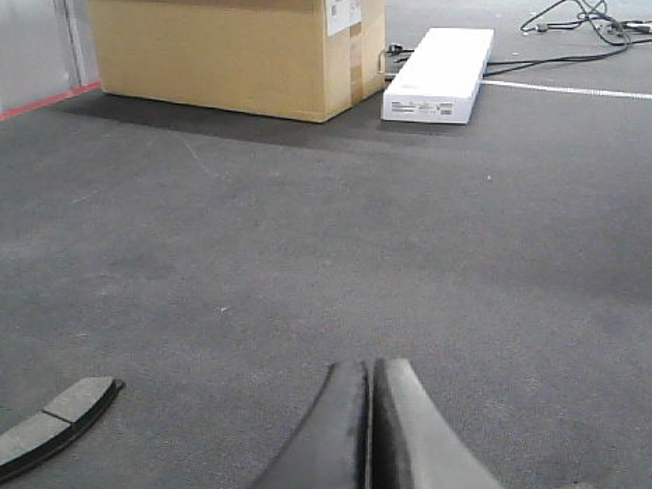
- Tell me the distance between the camera and the spot at (626,229).
(A) 29.0 inches
(B) 13.2 inches
(C) 63.7 inches
- A
- Could you estimate how far the spot at (543,436) is from the camera?
(A) 18.2 inches
(B) 4.7 inches
(C) 9.3 inches
- A
- i need the depth for the spot at (216,453)
(A) 32.7 inches
(B) 5.7 inches
(C) 18.3 inches
(D) 10.3 inches
- C
- Now determine: the spot at (428,426) or the spot at (414,322), which is farther from the camera?
(A) the spot at (428,426)
(B) the spot at (414,322)
- B
